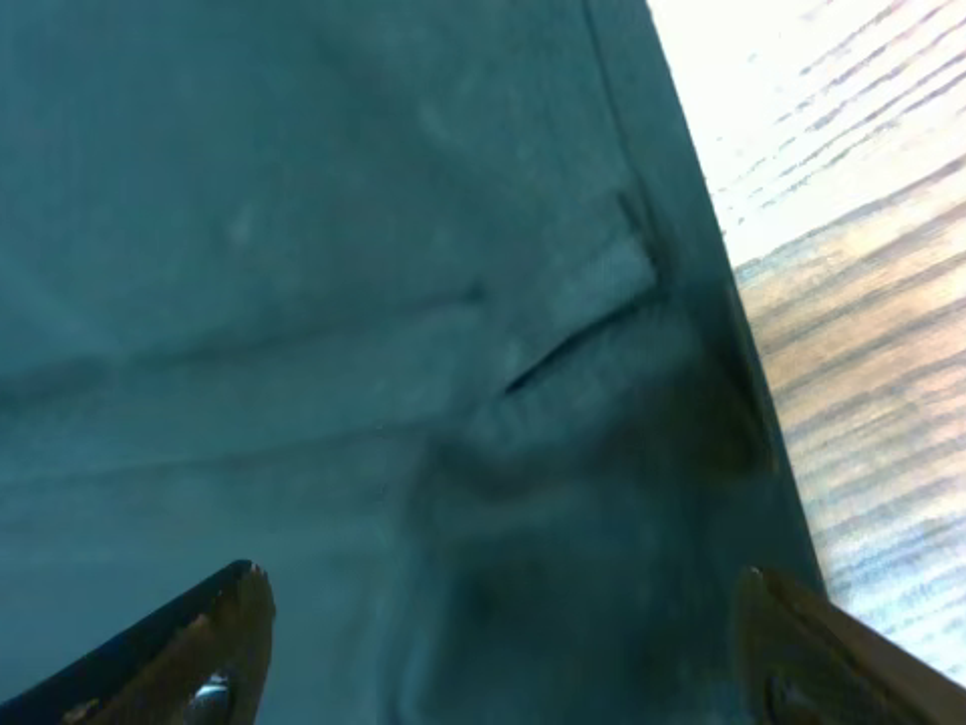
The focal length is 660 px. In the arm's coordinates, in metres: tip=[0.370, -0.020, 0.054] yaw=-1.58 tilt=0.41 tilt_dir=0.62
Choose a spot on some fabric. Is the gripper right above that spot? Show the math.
Fabric: pixel (300, 311)
Where the gripper would land: (565, 481)
Error right in the picture: about -0.071 m
Error up in the picture: about 0.038 m
Picture right, in the arm's axes = (cos(yaw), sin(yaw)) = (cos(-1.58), sin(-1.58)) = (-0.009, -1.000)
Picture up, in the arm's axes = (-sin(yaw), cos(yaw)) = (1.000, -0.009)
Move = error right * picture right + error up * picture up = -0.071 * (-0.009, -1.000) + 0.038 * (1.000, -0.009) = (0.039, 0.071) m
Target = tip + move = (0.370, -0.020) + (0.039, 0.071) = (0.409, 0.051) m
Distance to move = sqrt(0.039^2 + 0.071^2) = 0.081 m
Lined up (within 0.02 m)? 0.081 >= 0.02, so no
